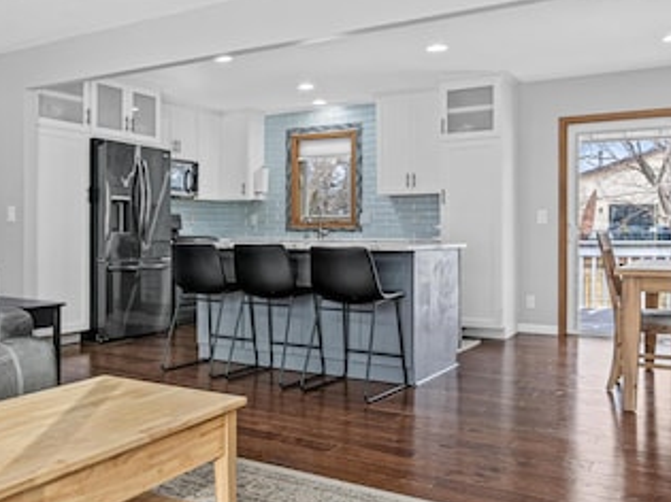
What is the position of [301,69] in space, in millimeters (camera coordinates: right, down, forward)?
(-307, -1555, 6226)

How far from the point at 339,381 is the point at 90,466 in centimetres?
308

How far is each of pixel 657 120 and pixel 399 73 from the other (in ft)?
7.32

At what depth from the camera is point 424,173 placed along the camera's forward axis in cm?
721

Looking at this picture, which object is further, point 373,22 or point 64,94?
point 64,94

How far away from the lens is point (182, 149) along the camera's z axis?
24.5 ft

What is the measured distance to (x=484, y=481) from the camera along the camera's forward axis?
2952 millimetres

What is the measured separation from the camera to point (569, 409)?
4228 millimetres

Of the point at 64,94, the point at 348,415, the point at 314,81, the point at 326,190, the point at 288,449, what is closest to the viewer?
the point at 288,449

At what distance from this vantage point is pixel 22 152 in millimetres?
5356

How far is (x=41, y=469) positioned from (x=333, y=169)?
6.67 metres

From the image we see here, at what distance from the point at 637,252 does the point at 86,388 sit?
229 inches

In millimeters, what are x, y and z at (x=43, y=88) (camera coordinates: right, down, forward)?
(-2270, -1274, 5374)

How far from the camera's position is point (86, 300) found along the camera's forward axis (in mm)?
5894

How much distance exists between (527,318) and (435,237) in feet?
3.68

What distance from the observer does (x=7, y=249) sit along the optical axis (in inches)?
214

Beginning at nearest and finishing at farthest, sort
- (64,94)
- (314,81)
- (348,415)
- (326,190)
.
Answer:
(348,415) → (64,94) → (314,81) → (326,190)

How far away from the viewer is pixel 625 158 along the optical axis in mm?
6988

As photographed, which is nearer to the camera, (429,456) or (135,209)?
(429,456)

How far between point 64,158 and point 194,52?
6.07 ft

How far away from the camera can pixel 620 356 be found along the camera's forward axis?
460cm

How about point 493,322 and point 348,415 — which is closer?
point 348,415

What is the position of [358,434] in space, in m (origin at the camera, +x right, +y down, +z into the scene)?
(0.09, 0.86, 3.49)
